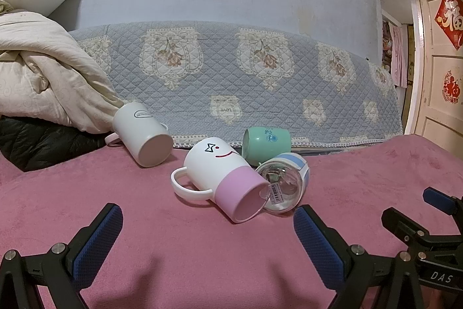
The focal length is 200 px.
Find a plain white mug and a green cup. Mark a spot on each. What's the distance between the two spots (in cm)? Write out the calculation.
Plain white mug: pixel (146, 138), depth ≈ 32.1 cm
Green cup: pixel (263, 144), depth ≈ 39.1 cm
Offset in the image plane ≈ 21.2 cm
Depth offset = 39.1 - 32.1 = 7.0 cm
Straight-line distance = √(offset in the image plane² + depth offset²) = √(21.2² + 7.0²) = 22.3 cm
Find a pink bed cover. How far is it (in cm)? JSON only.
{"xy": [186, 281], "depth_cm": 14.9}
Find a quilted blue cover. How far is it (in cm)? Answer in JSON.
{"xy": [219, 80], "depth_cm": 57.1}
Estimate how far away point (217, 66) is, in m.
0.568
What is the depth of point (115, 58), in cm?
55.1
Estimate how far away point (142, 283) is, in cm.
13.9
